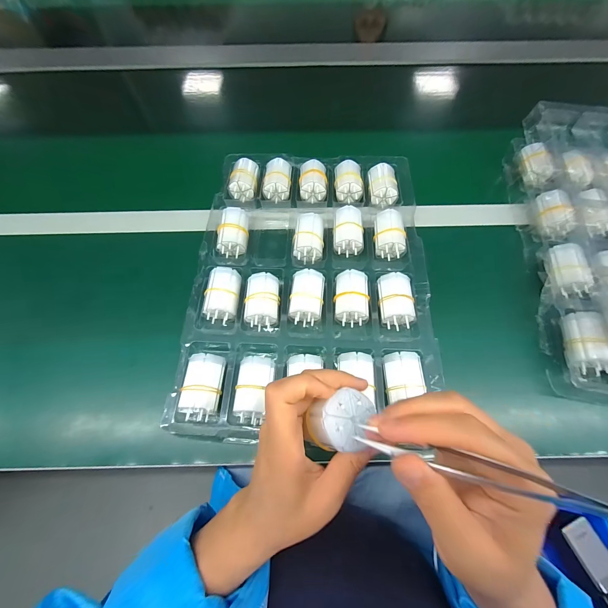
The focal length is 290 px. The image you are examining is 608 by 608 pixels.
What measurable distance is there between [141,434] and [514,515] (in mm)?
307

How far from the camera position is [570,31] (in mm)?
911

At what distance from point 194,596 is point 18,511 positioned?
87.5 cm

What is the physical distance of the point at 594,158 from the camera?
1.315ft

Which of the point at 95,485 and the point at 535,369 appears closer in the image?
the point at 535,369

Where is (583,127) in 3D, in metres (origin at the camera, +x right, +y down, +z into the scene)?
(0.427, -0.268, 0.437)

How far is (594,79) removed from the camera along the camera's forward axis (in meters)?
1.10

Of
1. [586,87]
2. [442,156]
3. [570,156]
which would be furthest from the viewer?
[442,156]

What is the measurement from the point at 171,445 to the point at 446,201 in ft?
5.97

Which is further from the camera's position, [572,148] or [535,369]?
[572,148]

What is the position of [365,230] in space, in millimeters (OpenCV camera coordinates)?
(81, -96, 375)

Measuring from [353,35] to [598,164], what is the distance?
1.35 meters

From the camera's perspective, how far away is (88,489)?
2.662ft

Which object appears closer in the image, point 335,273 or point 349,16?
point 335,273

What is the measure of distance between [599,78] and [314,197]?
1453mm

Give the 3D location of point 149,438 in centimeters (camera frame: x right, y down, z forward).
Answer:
(-15.6, 13.5, 28.8)

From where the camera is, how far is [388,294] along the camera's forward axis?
33.3 cm

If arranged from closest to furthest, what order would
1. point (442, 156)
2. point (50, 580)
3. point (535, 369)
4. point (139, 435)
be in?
point (139, 435), point (535, 369), point (50, 580), point (442, 156)

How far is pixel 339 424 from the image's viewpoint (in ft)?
0.59

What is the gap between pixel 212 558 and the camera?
0.661ft

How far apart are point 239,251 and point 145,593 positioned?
1.044 feet

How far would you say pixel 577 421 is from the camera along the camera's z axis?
30.0 cm

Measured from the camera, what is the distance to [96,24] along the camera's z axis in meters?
0.87
